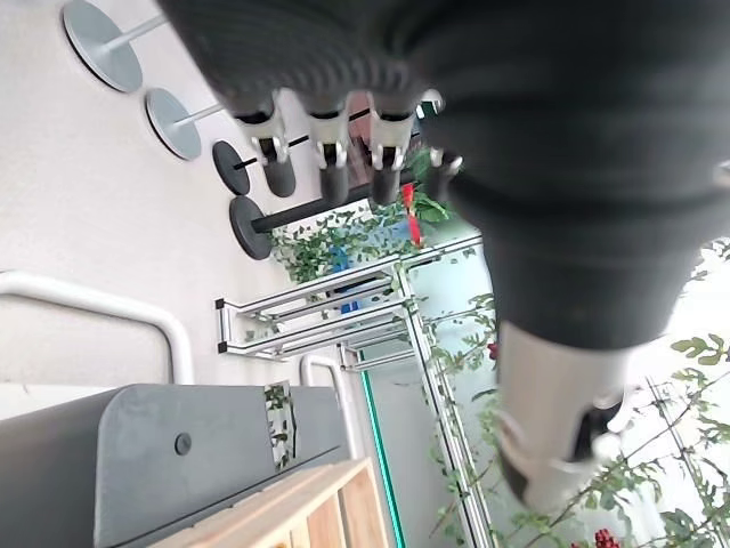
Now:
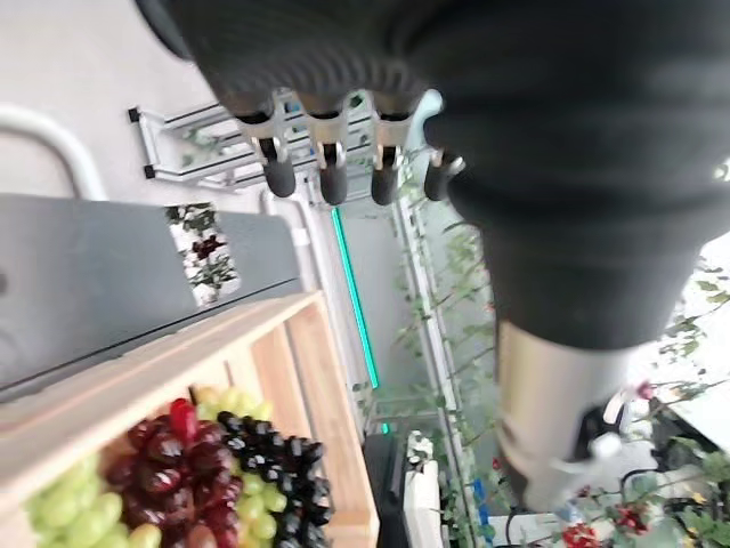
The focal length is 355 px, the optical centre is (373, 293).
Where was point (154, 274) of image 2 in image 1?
[256, 429]
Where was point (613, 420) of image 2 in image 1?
on the gripper
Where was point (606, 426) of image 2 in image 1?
on the gripper
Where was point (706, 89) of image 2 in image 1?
on the gripper
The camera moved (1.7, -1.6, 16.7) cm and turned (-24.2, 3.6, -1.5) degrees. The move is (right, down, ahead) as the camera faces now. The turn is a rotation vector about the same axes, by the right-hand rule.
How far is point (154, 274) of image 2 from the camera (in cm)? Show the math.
Match in image 1: (256, 429)
Lens distortion: small
Corrected for the turn = (256, 429) rotated by (24.2, -3.6, 1.5) degrees = (237, 271)
Disparity in x = 237 - 154 = 83 px
Pixels from centre = 237 - 373 = -136 px
Depth = (focal length × move right - pixels from centre × move ahead) / disparity = (355 × 1.7 - (-136) × 16.7) / 83 = (603.5 - (-2271.2)) / 83 = 2874.7 / 83 = 34.6 cm
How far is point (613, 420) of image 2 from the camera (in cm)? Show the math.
Match in image 1: it moves with the camera, so can't triangulate
Depth ≈ 8.2 cm
